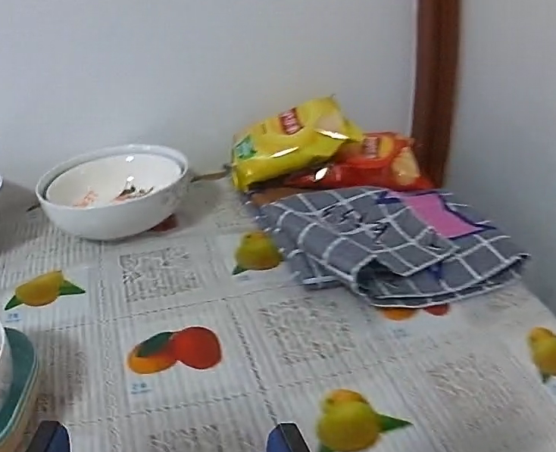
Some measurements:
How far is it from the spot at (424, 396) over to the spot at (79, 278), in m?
0.37 m.
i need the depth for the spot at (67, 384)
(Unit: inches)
14 in.
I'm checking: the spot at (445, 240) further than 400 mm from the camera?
Yes.
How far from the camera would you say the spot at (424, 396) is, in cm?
37 cm.
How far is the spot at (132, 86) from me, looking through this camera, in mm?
628 mm.
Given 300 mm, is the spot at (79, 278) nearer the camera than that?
No.
